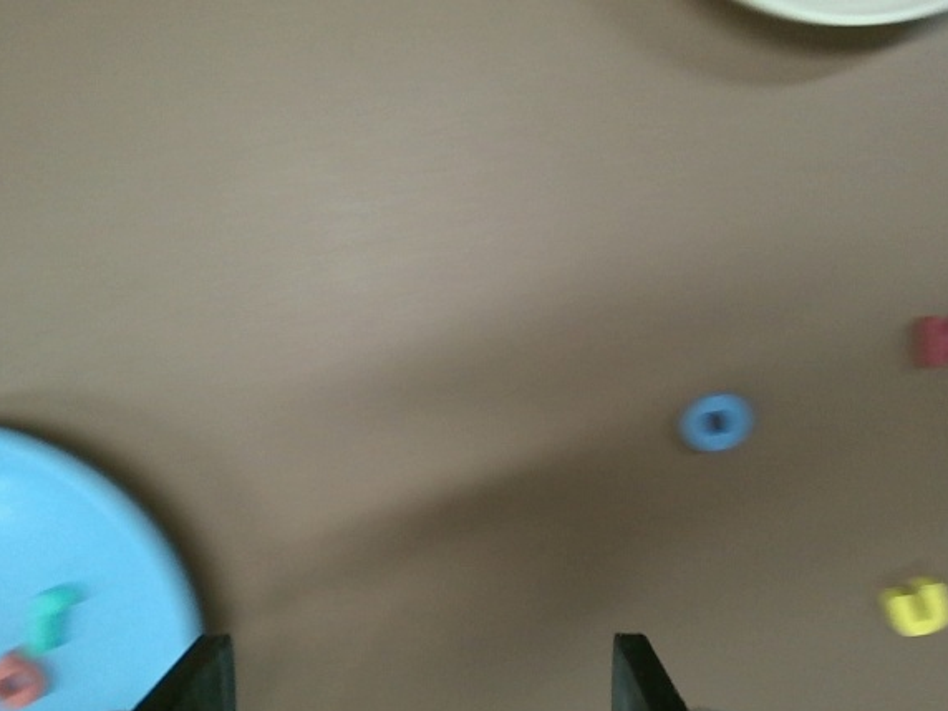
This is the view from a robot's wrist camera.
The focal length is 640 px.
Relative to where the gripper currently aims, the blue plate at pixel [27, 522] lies 0.183 meters to the left and 0.000 meters up.
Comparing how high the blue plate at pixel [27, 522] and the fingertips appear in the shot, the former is higher.
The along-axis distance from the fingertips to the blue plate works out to 0.116 meters.
